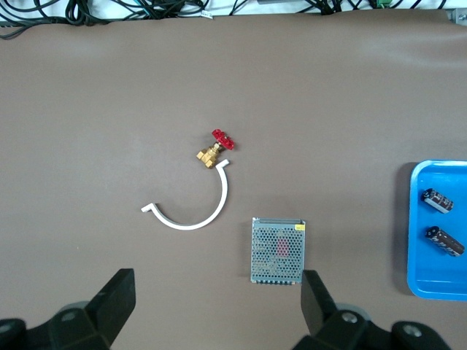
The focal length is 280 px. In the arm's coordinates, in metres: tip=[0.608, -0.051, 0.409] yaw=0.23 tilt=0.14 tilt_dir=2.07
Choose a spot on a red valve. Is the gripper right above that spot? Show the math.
Red valve: at (224, 140)
Spot straight below the gripper: (239, 218)
Offset right in the picture ≈ -0.025 m
Offset up in the picture ≈ 0.153 m
Picture right, in the arm's axes = (cos(yaw), sin(yaw)) = (cos(0.23), sin(0.23)) = (0.974, 0.228)
Picture up, in the arm's axes = (-sin(yaw), cos(yaw)) = (-0.228, 0.974)
Move = offset right · picture right + offset up · picture up = -0.025 · (0.974, 0.228) + 0.153 · (-0.228, 0.974) = (-0.059, 0.143) m
Goal = tip + move = (0.608, -0.051) + (-0.059, 0.143) = (0.549, 0.092) m
Distance to move = √((-0.059)² + 0.143²) = 0.155 m
Lined up (within 0.02 m)? 0.155 ≥ 0.02, so no
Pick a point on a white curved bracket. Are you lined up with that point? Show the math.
White curved bracket: at (151, 207)
Spot straight below the gripper: (239, 218)
Offset right in the picture ≈ -0.175 m
Offset up in the picture ≈ 0.026 m
Picture right, in the arm's axes = (cos(yaw), sin(yaw)) = (cos(0.23), sin(0.23)) = (0.974, 0.228)
Picture up, in the arm's axes = (-sin(yaw), cos(yaw)) = (-0.228, 0.974)
Move = offset right · picture right + offset up · picture up = -0.175 · (0.974, 0.228) + 0.026 · (-0.228, 0.974) = (-0.176, -0.015) m
Goal = tip + move = (0.608, -0.051) + (-0.176, -0.015) = (0.432, -0.066) m
Distance to move = √((-0.176)² + (-0.015)²) = 0.177 m
Lined up (within 0.02 m)? 0.177 ≥ 0.02, so no
